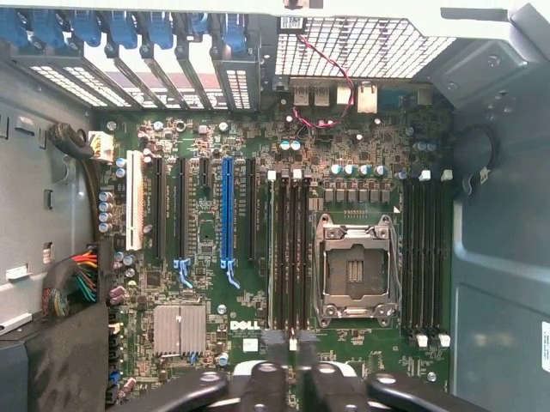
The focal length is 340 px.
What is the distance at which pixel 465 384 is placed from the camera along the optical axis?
0.29 metres

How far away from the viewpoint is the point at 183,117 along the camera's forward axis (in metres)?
0.31

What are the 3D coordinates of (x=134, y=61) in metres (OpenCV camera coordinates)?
(-0.085, -0.091, 0.205)

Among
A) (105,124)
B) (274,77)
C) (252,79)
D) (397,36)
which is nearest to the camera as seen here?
(397,36)

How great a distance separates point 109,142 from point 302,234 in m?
0.19

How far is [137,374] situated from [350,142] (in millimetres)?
287

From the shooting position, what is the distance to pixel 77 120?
27.9cm

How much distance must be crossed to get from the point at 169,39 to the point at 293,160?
0.15m

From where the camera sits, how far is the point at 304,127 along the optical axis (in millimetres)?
306

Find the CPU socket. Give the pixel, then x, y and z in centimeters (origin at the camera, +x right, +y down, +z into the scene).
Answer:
(354, 275), at (7.3, 6.0, 30.9)

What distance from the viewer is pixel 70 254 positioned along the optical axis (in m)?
0.27

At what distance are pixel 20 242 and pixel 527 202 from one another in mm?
338

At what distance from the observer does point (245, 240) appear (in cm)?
30.6

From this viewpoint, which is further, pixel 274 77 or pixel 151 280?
pixel 151 280

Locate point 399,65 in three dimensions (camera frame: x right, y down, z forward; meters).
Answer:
(0.093, -0.108, 0.250)

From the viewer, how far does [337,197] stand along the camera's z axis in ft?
1.00

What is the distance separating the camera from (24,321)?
0.21 meters

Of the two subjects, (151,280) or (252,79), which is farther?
(151,280)
